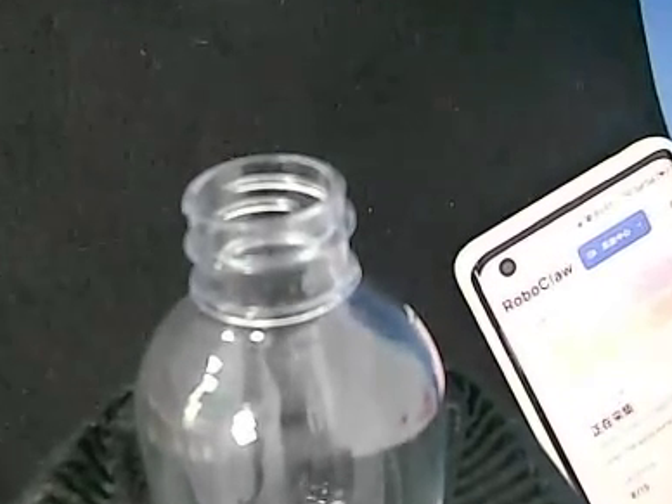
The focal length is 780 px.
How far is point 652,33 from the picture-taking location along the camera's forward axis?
0.228 meters

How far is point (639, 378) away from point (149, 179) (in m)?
0.154

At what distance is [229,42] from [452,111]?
65 mm

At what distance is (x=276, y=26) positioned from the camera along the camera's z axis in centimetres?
21.4

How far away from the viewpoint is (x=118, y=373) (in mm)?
207

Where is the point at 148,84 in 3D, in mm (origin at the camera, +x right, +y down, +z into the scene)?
(-49, -43, 207)

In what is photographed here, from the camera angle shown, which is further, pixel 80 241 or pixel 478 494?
pixel 80 241

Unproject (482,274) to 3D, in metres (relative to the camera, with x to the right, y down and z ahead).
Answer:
(0.042, 0.006, 0.224)

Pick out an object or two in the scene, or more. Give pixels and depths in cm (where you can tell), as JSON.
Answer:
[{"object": "clear uncapped bottle", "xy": [279, 288]}, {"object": "phone", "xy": [653, 407], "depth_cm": 23.6}]

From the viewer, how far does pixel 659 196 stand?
9.22 inches

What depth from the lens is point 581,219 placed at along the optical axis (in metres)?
0.229

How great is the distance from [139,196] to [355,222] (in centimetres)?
5.9

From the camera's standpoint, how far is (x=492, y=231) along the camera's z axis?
0.225m

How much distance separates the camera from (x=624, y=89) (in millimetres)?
235

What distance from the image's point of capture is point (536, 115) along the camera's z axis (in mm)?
230

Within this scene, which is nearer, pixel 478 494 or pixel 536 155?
pixel 478 494

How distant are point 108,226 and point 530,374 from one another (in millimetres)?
126
